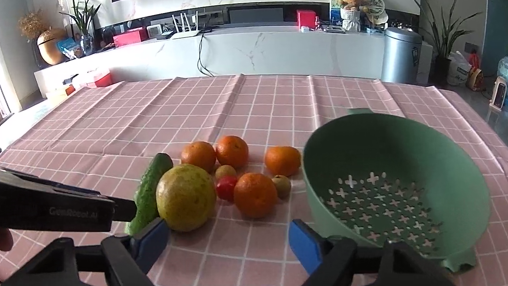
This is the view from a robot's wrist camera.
Input: the yellow-green round fruit at column 186, row 197 how wide
Measure in cm. Number only.
Output: 5.9
Input: Seen from the camera, which is farther off, the red tomato at column 225, row 184 or the yellow-green round fruit at column 186, row 197?
Output: red tomato
Input: Estimate the distance between the camera and the colander at column 383, row 176. Measure in cm. Number only.
Output: 29.2
